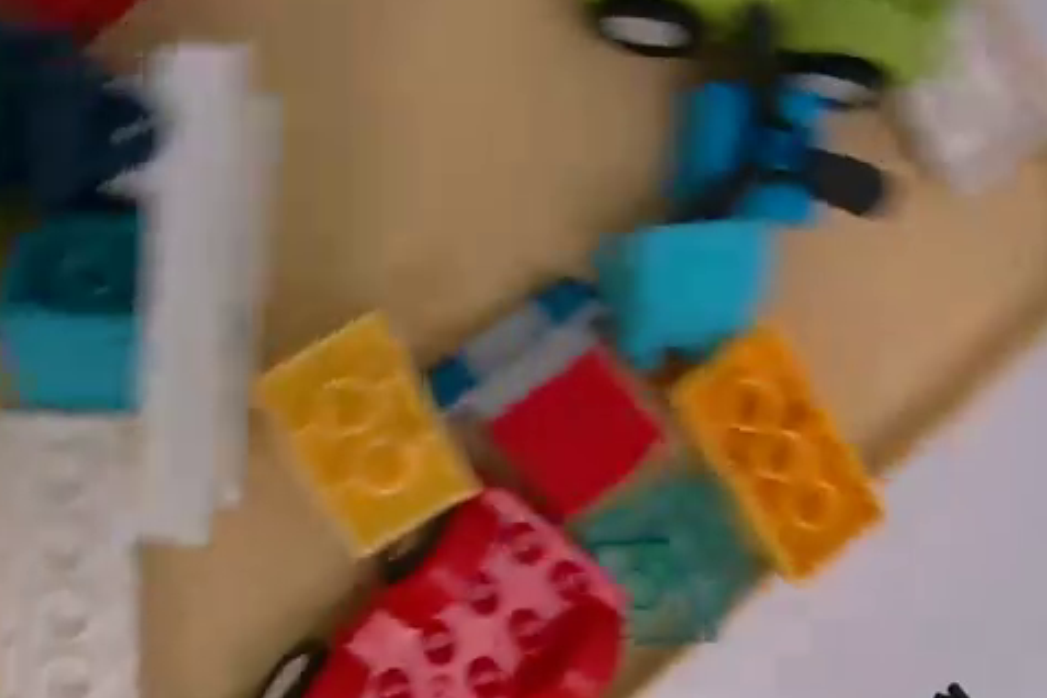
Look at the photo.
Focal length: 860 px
<question>If the aim is to nudge the yellow block @ x=367, y=431 so it ends up further from the orange-yellow block @ x=780, y=451, should the gripper contact the yellow block @ x=367, y=431 on its right or left side from the camera's perspective?</question>
<answer>right</answer>
<question>Suppose an object were set at the exact midpoint of the orange-yellow block @ x=780, y=451 and the yellow block @ x=367, y=431. Would it show up right of the orange-yellow block @ x=780, y=451 in the image?</question>
<answer>no</answer>
